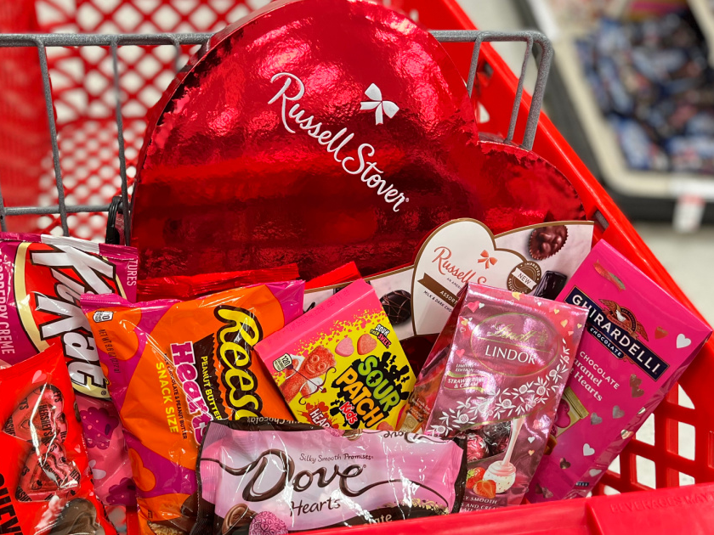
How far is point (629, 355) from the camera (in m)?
0.73
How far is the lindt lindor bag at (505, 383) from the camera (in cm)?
73.2
